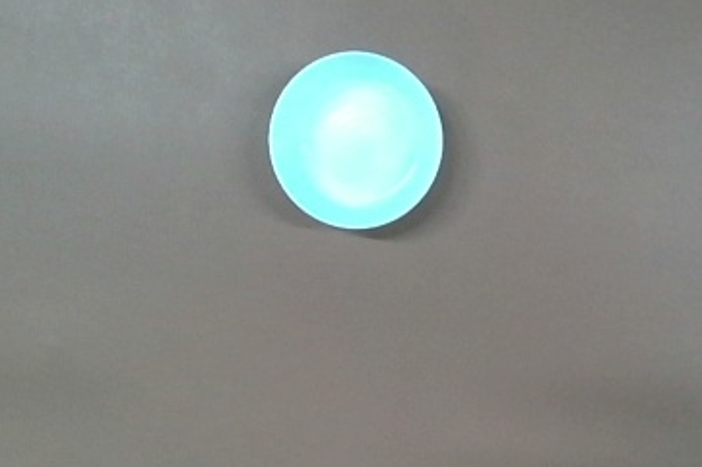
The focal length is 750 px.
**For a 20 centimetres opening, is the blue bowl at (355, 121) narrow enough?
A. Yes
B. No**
A. Yes

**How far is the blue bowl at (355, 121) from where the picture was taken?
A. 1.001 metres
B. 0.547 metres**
B. 0.547 metres

